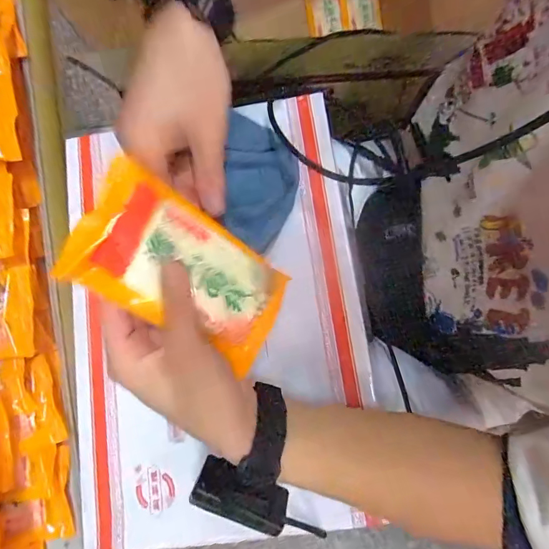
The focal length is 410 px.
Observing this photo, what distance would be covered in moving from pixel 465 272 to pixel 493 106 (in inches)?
5.13

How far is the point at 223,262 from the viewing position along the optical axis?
27.8 cm

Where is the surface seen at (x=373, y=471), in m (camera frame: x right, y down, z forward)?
(0.068, 0.134, 0.277)

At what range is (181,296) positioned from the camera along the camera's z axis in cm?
27.1

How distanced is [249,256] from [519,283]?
0.20 m

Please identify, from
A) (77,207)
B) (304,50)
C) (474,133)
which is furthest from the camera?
(77,207)

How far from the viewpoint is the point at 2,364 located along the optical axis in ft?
1.22

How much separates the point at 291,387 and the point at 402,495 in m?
0.11

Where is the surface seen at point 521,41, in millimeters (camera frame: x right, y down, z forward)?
(160, -150, 261)

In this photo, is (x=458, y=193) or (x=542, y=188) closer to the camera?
(x=542, y=188)

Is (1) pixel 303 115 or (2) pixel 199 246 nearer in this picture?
(2) pixel 199 246

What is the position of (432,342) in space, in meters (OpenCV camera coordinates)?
(0.142, 0.061, 0.363)

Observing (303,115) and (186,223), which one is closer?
(186,223)

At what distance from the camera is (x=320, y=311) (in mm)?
382

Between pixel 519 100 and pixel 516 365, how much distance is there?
0.19m

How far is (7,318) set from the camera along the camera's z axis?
1.193 ft

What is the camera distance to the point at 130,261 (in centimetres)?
25.0

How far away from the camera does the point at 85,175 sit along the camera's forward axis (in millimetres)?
438

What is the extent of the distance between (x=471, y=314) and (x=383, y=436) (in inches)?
4.88

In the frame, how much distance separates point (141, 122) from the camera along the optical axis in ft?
0.93

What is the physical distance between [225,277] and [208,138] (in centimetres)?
10.2

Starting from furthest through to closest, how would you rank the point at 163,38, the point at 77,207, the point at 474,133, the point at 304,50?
the point at 77,207 → the point at 304,50 → the point at 474,133 → the point at 163,38

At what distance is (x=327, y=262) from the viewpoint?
0.40 meters
